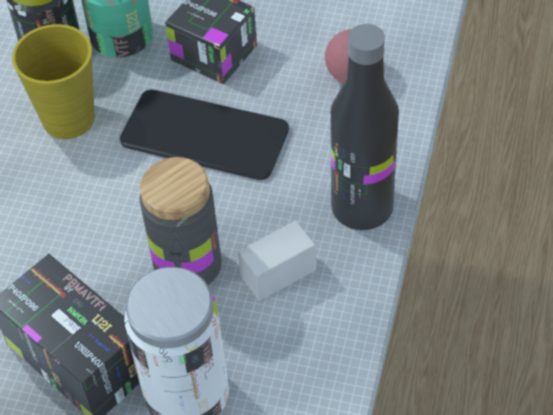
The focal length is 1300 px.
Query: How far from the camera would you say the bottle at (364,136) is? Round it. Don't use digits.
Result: four feet
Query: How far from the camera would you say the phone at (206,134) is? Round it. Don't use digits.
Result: four feet
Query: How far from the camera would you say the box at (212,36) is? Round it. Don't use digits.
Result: four feet
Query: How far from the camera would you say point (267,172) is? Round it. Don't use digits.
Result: four feet
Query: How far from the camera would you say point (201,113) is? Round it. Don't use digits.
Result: four feet
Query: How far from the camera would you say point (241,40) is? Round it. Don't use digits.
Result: four feet
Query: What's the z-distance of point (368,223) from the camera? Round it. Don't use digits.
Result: four feet
